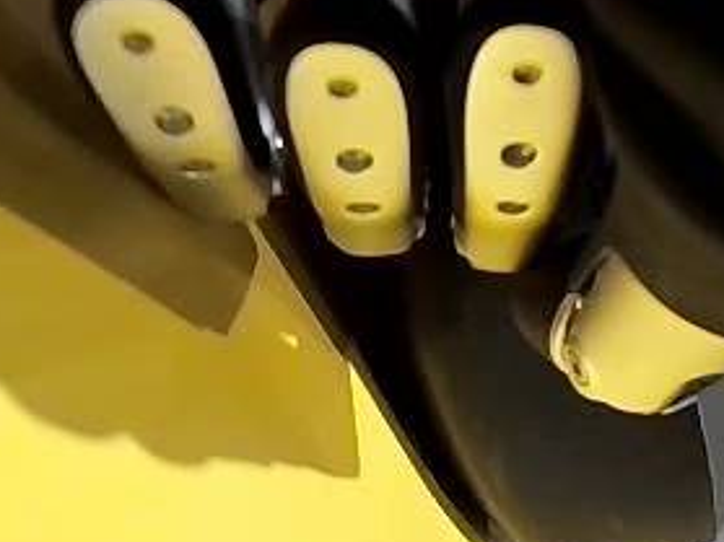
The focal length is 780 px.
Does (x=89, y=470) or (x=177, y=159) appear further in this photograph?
(x=177, y=159)

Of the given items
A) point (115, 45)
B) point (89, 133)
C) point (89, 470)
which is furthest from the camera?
point (89, 133)

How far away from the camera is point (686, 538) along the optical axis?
0.477ft

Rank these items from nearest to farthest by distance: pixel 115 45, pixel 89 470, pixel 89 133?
pixel 89 470
pixel 115 45
pixel 89 133

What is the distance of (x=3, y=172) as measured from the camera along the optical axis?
0.320ft

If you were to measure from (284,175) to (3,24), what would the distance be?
3.8cm

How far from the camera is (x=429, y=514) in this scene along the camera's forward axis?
147mm

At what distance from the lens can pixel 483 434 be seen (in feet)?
0.46

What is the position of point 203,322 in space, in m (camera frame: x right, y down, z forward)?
(-0.022, 0.008, 0.116)

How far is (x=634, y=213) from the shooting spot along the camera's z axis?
75 millimetres

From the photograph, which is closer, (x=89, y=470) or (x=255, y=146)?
(x=89, y=470)

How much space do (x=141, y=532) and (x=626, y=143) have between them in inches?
2.22

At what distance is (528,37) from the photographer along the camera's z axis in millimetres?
78

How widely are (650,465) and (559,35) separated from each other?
3.59 inches

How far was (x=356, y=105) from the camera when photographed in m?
0.09

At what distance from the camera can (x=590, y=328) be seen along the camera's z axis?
0.10 metres

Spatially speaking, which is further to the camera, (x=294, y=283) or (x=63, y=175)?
(x=294, y=283)

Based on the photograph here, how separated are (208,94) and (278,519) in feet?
0.18

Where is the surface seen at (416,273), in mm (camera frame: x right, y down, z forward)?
(9, 0, 129)

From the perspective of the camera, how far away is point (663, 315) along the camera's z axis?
8.4 cm

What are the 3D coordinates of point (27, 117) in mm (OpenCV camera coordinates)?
(-40, -18, 106)

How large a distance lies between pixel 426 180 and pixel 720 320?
4.2cm
